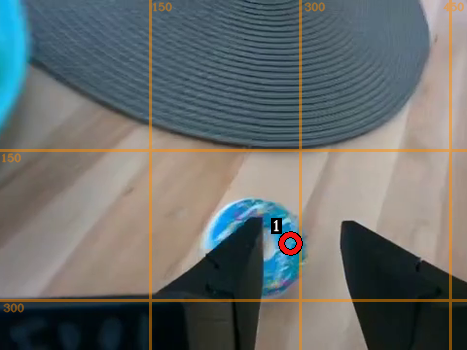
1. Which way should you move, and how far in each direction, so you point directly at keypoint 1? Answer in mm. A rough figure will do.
Jog 4 mm left and 24 mm down.
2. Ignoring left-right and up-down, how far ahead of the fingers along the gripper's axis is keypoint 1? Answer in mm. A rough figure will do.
Keypoint 1: 33 mm.
